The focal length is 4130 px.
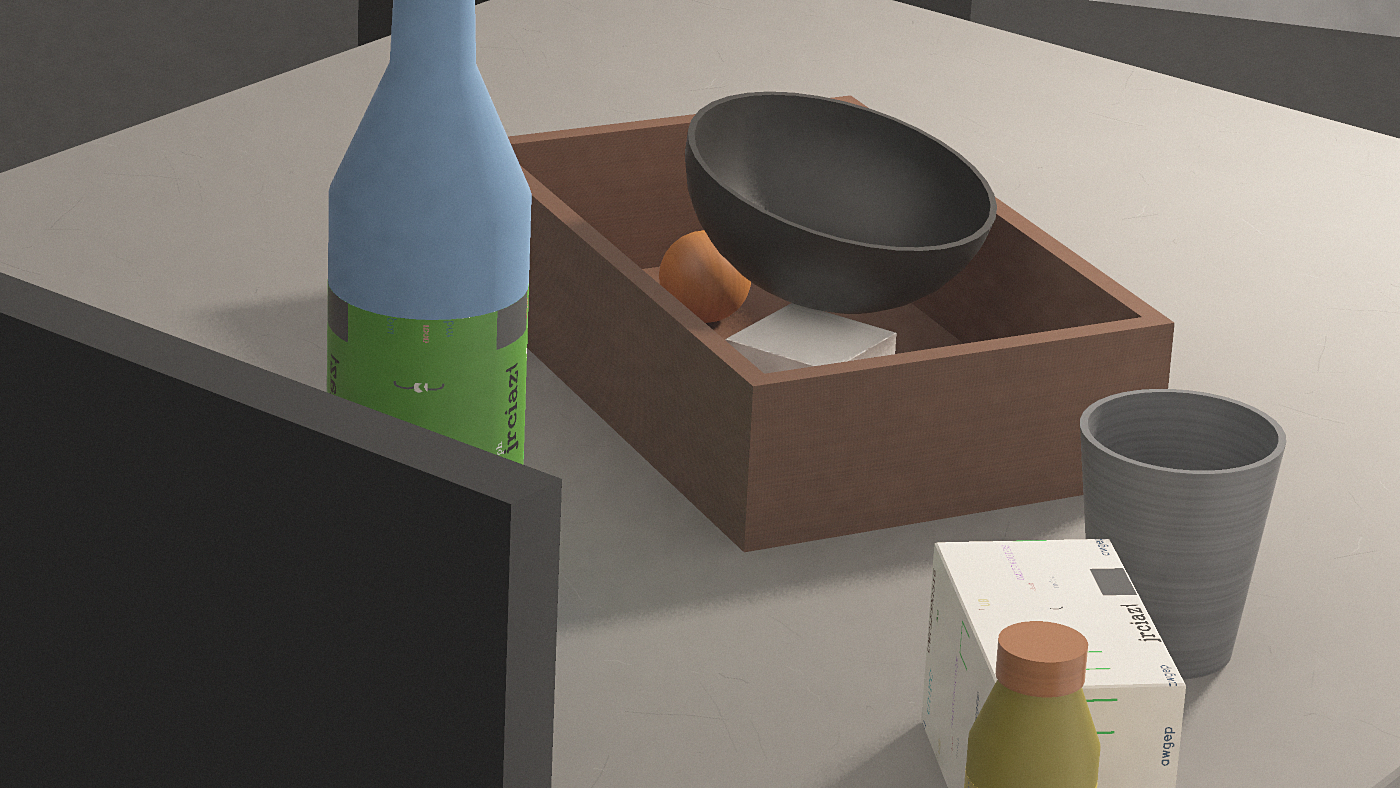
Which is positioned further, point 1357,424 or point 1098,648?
point 1357,424

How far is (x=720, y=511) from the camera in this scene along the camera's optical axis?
67.71 inches

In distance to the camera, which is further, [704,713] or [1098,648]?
[704,713]

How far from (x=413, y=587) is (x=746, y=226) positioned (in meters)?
0.725

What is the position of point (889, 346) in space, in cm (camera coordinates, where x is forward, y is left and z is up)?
(177.8, -8.2, 2.0)

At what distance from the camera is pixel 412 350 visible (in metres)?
1.534

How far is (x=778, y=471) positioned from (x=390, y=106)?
0.267 metres

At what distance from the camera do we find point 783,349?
1758 millimetres

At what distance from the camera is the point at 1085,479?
5.267ft

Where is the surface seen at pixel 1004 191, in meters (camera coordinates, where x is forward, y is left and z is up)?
(2.102, -0.155, 0.103)

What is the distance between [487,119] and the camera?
60.11 inches

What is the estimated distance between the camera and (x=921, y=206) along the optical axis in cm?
185.6

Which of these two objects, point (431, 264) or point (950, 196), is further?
point (950, 196)

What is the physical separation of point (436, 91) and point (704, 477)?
27.8 centimetres

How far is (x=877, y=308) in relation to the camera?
5.855 ft

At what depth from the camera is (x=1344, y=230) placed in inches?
81.62

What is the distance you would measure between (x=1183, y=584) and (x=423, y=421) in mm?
301
